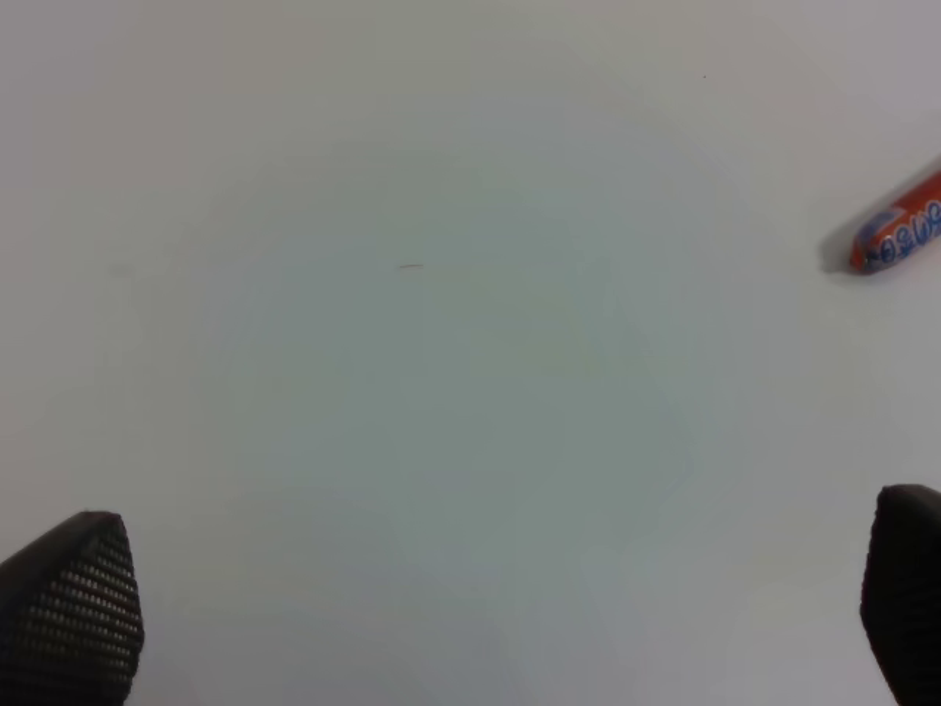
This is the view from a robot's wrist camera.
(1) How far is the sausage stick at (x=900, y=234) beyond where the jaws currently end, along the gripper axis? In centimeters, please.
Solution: 32.7 cm
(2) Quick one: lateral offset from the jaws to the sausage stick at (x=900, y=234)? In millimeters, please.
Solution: 208 mm right
